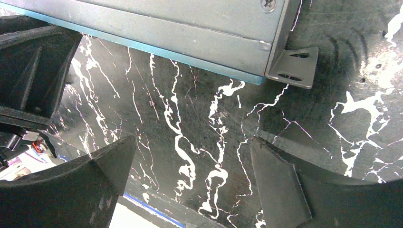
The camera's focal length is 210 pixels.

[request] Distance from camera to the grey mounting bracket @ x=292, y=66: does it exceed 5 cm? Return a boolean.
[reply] true
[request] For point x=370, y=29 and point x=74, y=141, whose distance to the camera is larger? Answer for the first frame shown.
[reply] point x=74, y=141
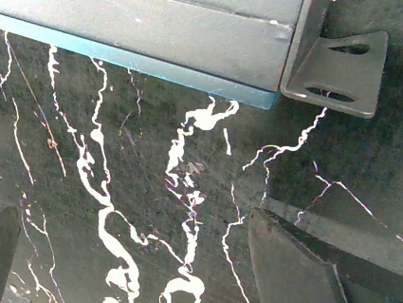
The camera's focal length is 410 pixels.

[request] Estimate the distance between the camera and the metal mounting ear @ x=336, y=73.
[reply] 10.6 cm
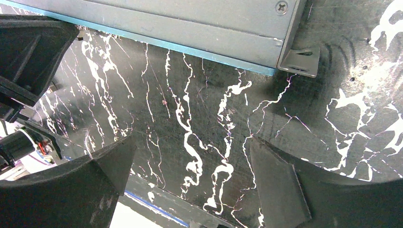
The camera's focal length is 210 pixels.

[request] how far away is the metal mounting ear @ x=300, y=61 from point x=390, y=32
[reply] 5.0 cm
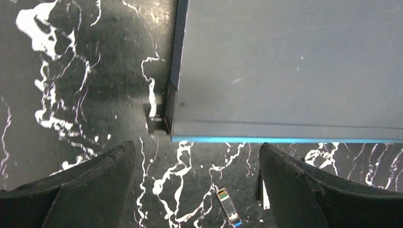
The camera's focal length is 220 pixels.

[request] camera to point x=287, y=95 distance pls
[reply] 21.1 cm
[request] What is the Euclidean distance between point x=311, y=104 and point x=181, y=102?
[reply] 13.5 cm
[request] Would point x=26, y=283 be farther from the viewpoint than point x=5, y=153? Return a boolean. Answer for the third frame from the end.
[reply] true
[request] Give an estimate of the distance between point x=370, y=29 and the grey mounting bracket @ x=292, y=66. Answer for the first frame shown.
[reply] 4.3 cm
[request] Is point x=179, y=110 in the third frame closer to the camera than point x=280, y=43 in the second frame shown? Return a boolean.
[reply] false
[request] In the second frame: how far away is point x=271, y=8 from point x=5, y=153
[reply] 18.9 cm
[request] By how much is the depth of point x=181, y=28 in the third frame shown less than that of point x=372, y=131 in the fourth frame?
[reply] 13.5 cm
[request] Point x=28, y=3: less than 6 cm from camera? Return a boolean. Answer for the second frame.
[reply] false
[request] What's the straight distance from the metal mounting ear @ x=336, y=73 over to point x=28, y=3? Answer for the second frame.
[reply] 8.5 cm
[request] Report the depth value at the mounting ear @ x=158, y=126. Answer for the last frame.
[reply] 23.2 cm
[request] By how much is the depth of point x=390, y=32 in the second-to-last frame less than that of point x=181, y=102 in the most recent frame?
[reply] 6.8 cm
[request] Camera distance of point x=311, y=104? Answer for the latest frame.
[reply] 22.3 cm
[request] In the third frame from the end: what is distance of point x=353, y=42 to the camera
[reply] 12.4 cm
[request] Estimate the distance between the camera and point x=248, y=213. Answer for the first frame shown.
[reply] 23.0 cm
